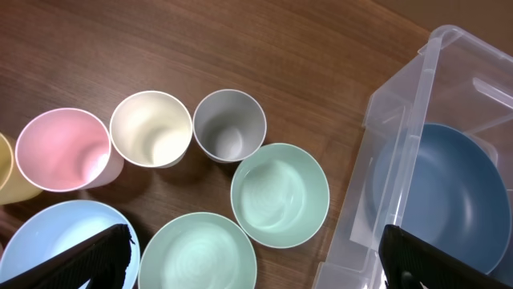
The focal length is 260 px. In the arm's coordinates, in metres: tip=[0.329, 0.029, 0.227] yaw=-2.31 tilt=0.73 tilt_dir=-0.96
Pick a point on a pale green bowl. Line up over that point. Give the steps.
Pale green bowl: at (198, 256)
Going straight down, the gripper lands at: (219, 220)
Error right in the image ≈ -0.022 m
Error up in the image ≈ -0.043 m
Image right, in the arm's axes = (cos(yaw), sin(yaw)) = (cos(-2.31), sin(-2.31)) = (-0.674, -0.739)
Image up, in the arm's axes = (-sin(yaw), cos(yaw)) = (0.739, -0.674)
Move = error right × image right + error up × image up = -0.022 × (-0.674, -0.739) + (-0.043) × (0.739, -0.674) = (-0.017, 0.045) m
Target = tip + move = (0.329, 0.029) + (-0.017, 0.045) = (0.312, 0.074) m
Distance to move = √((-0.017)² + 0.045²) = 0.048 m
Lined up before moving (within 0.02 m)? 0.048 ≥ 0.02, so no
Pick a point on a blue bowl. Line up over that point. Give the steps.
Blue bowl: at (457, 216)
Going straight down, the gripper lands at: (219, 220)
Error right in the image ≈ 0.339 m
Error up in the image ≈ 0.005 m
Image right, in the arm's axes = (cos(yaw), sin(yaw)) = (cos(-2.31), sin(-2.31)) = (-0.674, -0.739)
Image up, in the arm's axes = (-sin(yaw), cos(yaw)) = (0.739, -0.674)
Move = error right × image right + error up × image up = 0.339 × (-0.674, -0.739) + 0.005 × (0.739, -0.674) = (-0.225, -0.254) m
Target = tip + move = (0.329, 0.029) + (-0.225, -0.254) = (0.104, -0.225) m
Distance to move = √((-0.225)² + (-0.254)²) = 0.339 m
Lined up before moving (within 0.02 m)? 0.339 ≥ 0.02, so no
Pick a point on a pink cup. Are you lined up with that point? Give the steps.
Pink cup: at (68, 159)
Going straight down, the gripper lands at: (219, 220)
Error right in the image ≈ -0.169 m
Error up in the image ≈ 0.064 m
Image right, in the arm's axes = (cos(yaw), sin(yaw)) = (cos(-2.31), sin(-2.31)) = (-0.674, -0.739)
Image up, in the arm's axes = (-sin(yaw), cos(yaw)) = (0.739, -0.674)
Move = error right × image right + error up × image up = -0.169 × (-0.674, -0.739) + 0.064 × (0.739, -0.674) = (0.161, 0.082) m
Target = tip + move = (0.329, 0.029) + (0.161, 0.082) = (0.490, 0.111) m
Distance to move = √(0.161² + 0.082²) = 0.181 m
Lined up (within 0.02 m)? 0.181 ≥ 0.02, so no
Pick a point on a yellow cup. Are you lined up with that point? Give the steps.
Yellow cup: at (18, 189)
Going straight down, the gripper lands at: (219, 220)
Error right in the image ≈ -0.187 m
Error up in the image ≈ 0.027 m
Image right, in the arm's axes = (cos(yaw), sin(yaw)) = (cos(-2.31), sin(-2.31)) = (-0.674, -0.739)
Image up, in the arm's axes = (-sin(yaw), cos(yaw)) = (0.739, -0.674)
Move = error right × image right + error up × image up = -0.187 × (-0.674, -0.739) + 0.027 × (0.739, -0.674) = (0.146, 0.120) m
Target = tip + move = (0.329, 0.029) + (0.146, 0.120) = (0.475, 0.149) m
Distance to move = √(0.146² + 0.120²) = 0.189 m
Lined up (within 0.02 m)? 0.189 ≥ 0.02, so no
